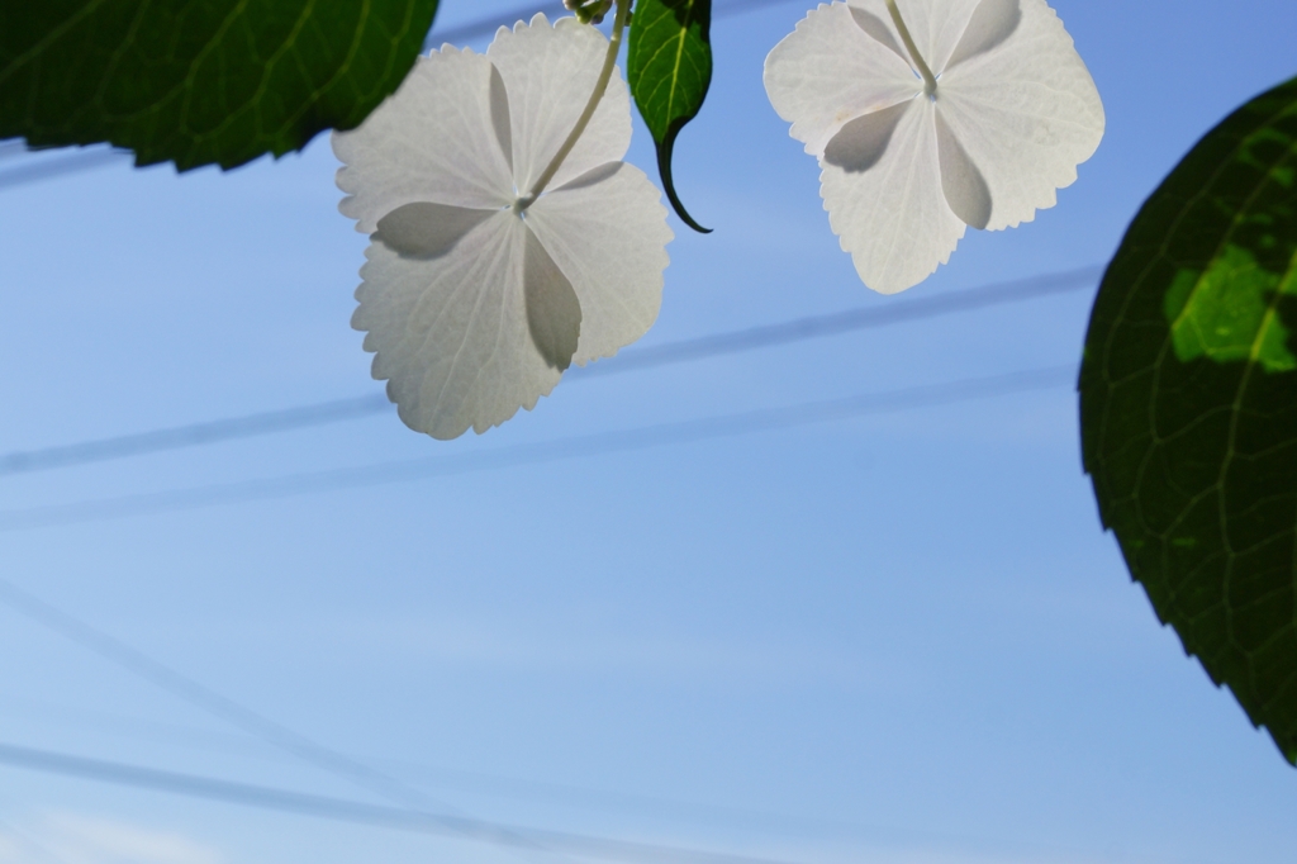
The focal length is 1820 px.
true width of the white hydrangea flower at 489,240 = 4 cm
